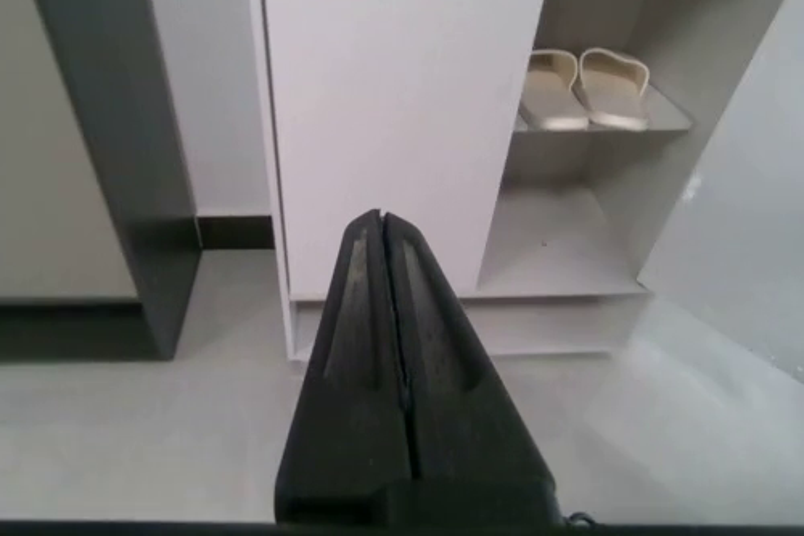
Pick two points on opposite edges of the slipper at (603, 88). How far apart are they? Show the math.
Physical size ≈ 8.1 cm
Opposite edges: (574, 88), (643, 90)
Size in the image = √((643 − 574)² + (90 − 88)²) = 69 px
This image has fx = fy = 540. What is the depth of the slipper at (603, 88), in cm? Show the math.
Depth = focal length × physical size ÷ size in the image = 540 × 8.1 ÷ 69 = 63.4 cm
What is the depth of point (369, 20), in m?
0.464
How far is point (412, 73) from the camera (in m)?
0.497
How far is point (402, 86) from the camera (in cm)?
50.5
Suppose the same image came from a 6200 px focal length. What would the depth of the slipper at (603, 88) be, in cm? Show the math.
Depth = focal length × physical size ÷ size in the image = 6200 × 8.1 ÷ 69 = 727.8 cm
